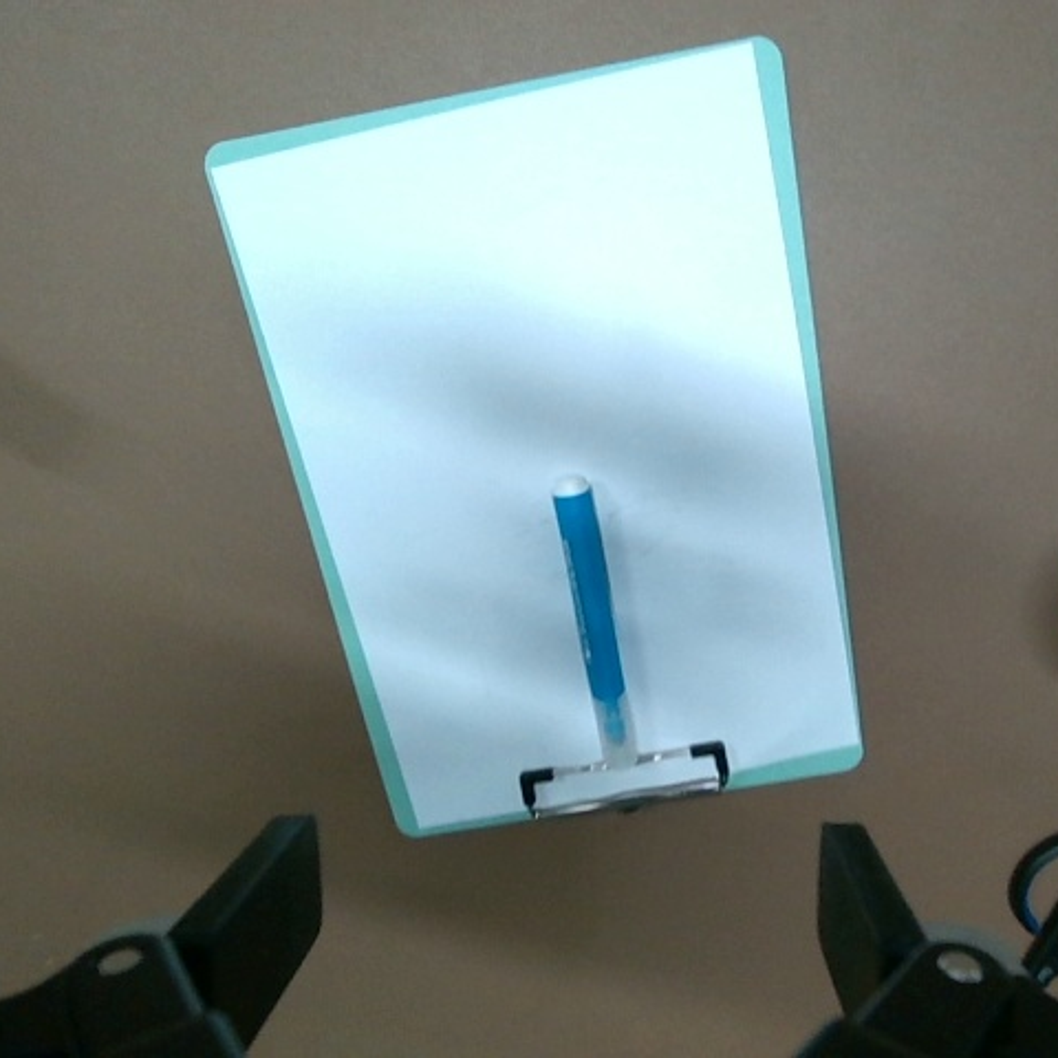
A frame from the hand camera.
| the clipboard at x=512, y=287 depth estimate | 33.8 cm. |
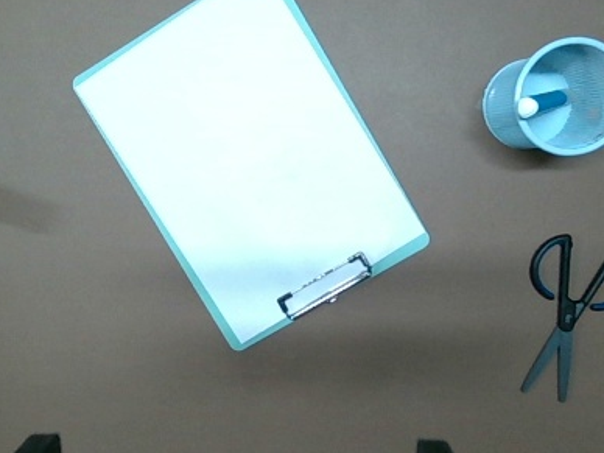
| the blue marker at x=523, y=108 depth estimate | 45.1 cm. |
